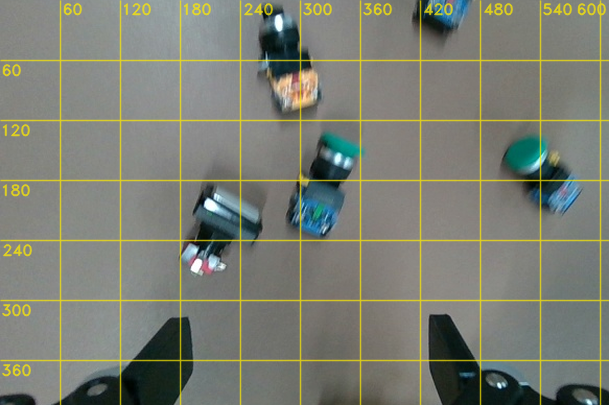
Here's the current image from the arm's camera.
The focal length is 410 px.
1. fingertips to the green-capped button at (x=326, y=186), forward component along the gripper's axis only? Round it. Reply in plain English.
16 cm from the fingertips.
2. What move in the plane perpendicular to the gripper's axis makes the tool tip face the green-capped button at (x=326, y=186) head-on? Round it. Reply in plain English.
Needs 0 cm right and 3 cm up to point at the green-capped button at (x=326, y=186).
